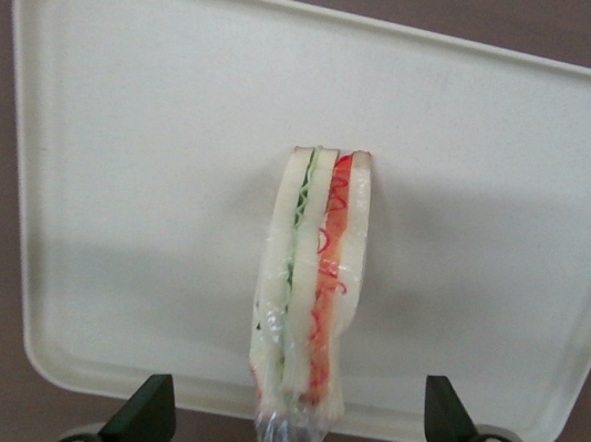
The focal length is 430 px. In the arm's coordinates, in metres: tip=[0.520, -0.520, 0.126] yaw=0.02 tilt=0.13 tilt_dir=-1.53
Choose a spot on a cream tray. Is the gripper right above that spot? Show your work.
Cream tray: at (144, 172)
Spot straight below the gripper: (307, 335)
Gap right in the picture ≈ -0.102 m
Gap up in the picture ≈ 0.065 m
Picture right, in the arm's axes = (cos(yaw), sin(yaw)) = (cos(0.02), sin(0.02)) = (1.000, 0.020)
Picture up, in the arm's axes = (-sin(yaw), cos(yaw)) = (-0.020, 1.000)
Move = gap right * picture right + gap up * picture up = -0.102 * (1.000, 0.020) + 0.065 * (-0.020, 1.000) = (-0.103, 0.063) m
New position = tip + move = (0.520, -0.520) + (-0.103, 0.063) = (0.417, -0.457) m
Length of the move = sqrt((-0.103)^2 + 0.063^2) = 0.121 m
Lined up (within 0.02 m)? 0.121 >= 0.02, so no
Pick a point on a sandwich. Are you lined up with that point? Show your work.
Sandwich: at (311, 295)
Spot straight below the gripper: (307, 335)
Gap right in the picture ≈ 0.002 m
Gap up in the picture ≈ 0.018 m
Picture right, in the arm's axes = (cos(yaw), sin(yaw)) = (cos(0.02), sin(0.02)) = (1.000, 0.020)
Picture up, in the arm's axes = (-sin(yaw), cos(yaw)) = (-0.020, 1.000)
Move = gap right * picture right + gap up * picture up = 0.002 * (1.000, 0.020) + 0.018 * (-0.020, 1.000) = (0.002, 0.018) m
New position = tip + move = (0.520, -0.520) + (0.002, 0.018) = (0.522, -0.502) m
Length of the move = sqrt(0.002^2 + 0.018^2) = 0.018 m
Lined up (within 0.02 m)? 0.018 < 0.02, so yes
